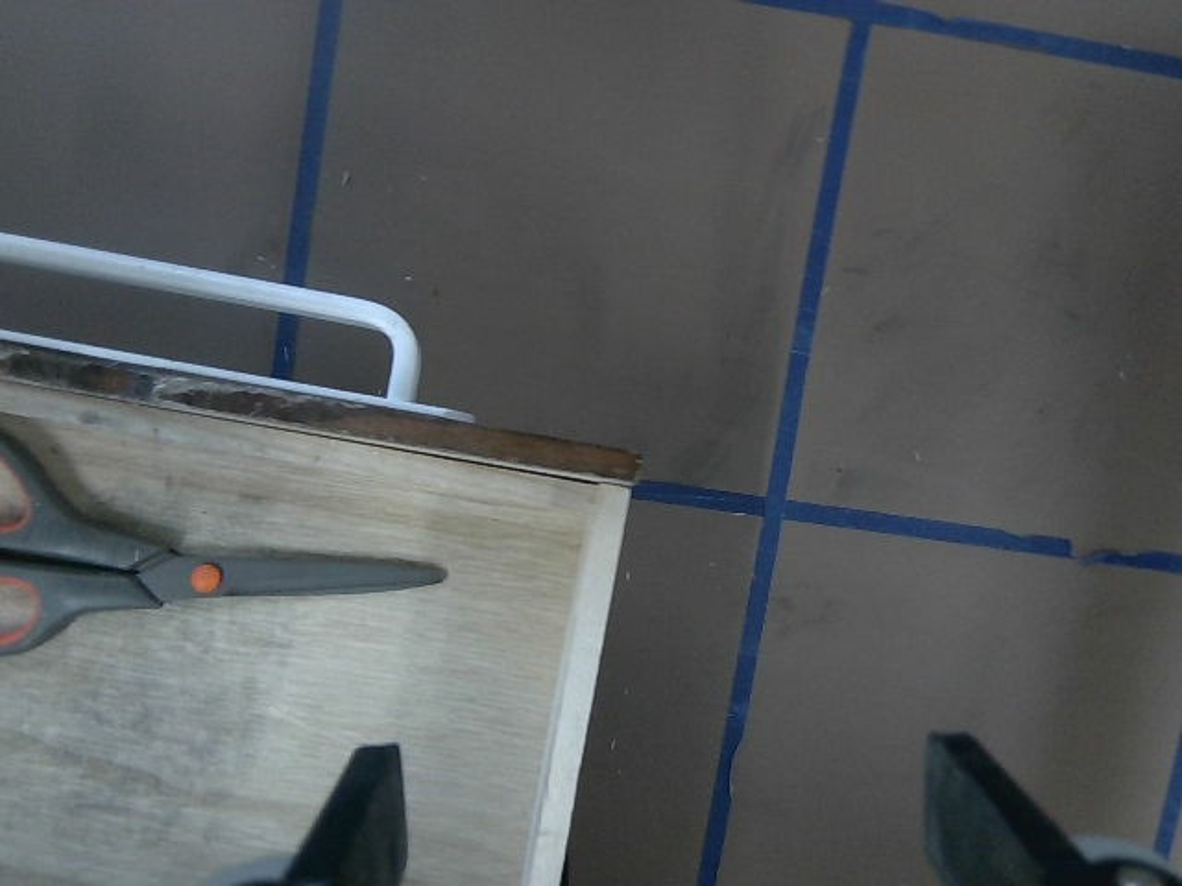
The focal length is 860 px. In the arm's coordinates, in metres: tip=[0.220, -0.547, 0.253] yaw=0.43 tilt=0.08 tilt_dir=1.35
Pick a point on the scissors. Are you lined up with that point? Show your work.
Scissors: at (67, 567)
Going straight down, the gripper lands at: (598, 543)
Error right in the picture ≈ -0.188 m
Error up in the picture ≈ 0.016 m (as if seen from straight overhead; perspective puts the point's pixel below the landing spot)
Picture right, in the arm's axes = (cos(yaw), sin(yaw)) = (cos(0.43), sin(0.43)) = (0.909, 0.417)
Picture up, in the arm's axes = (-sin(yaw), cos(yaw)) = (-0.417, 0.909)
Move = error right × picture right + error up × picture up = -0.188 × (0.909, 0.417) + 0.016 × (-0.417, 0.909) = (-0.178, -0.064) m
New position = tip + move = (0.220, -0.547) + (-0.178, -0.064) = (0.042, -0.611) m
Distance to move = √((-0.178)² + (-0.064)²) = 0.189 m
Lined up (within 0.02 m)? 0.189 ≥ 0.02, so no
